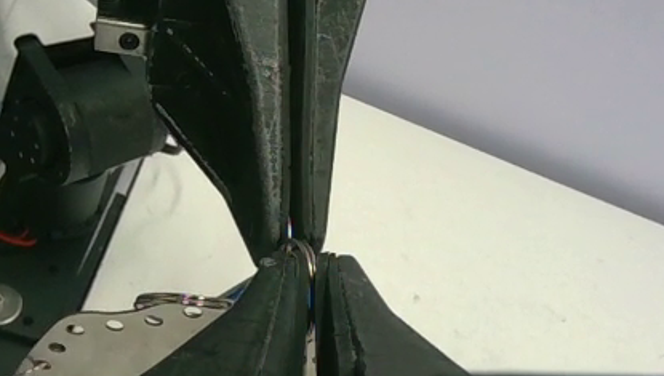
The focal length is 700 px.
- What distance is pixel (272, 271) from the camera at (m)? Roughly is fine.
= 0.14
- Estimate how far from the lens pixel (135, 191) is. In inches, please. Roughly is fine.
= 21
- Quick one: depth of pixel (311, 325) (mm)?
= 131
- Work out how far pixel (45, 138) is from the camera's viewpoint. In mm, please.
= 364
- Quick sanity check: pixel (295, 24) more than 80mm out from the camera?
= yes
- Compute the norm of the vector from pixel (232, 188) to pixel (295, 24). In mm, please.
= 42
